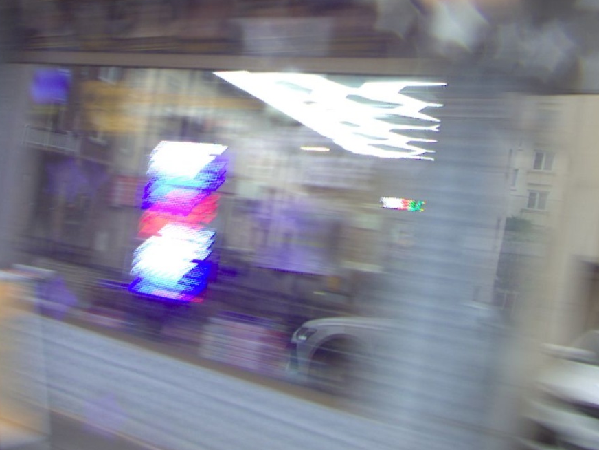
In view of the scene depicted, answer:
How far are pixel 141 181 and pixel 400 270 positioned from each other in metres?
4.00

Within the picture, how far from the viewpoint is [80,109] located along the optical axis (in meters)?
7.09

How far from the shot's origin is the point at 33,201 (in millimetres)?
7275

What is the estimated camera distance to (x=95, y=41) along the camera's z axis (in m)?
5.02

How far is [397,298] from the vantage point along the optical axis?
12.6ft

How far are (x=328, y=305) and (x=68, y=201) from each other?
3.47 metres

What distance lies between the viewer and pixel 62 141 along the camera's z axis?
720 cm

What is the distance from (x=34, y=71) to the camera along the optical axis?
18.5ft

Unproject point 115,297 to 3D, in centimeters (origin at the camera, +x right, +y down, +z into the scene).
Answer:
(-133, 50, 476)

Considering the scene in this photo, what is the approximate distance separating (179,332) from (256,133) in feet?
16.5

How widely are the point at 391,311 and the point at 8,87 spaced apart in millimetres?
3630

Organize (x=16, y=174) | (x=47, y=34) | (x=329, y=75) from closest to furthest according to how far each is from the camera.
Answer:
1. (x=329, y=75)
2. (x=47, y=34)
3. (x=16, y=174)

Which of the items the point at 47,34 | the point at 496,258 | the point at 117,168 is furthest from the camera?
the point at 117,168

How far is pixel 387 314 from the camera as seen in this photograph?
12.7 ft

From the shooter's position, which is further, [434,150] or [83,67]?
[83,67]

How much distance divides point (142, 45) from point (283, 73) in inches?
48.3

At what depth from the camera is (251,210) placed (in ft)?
29.6

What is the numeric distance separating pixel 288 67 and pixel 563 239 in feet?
14.7

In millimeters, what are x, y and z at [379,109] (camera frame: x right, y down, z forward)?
(892, -1276, 7989)

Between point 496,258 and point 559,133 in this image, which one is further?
point 559,133

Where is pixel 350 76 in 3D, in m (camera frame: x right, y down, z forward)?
(0.29, -0.85, 4.13)

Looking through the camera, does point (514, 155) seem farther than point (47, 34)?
No

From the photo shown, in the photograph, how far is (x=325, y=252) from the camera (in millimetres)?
5046
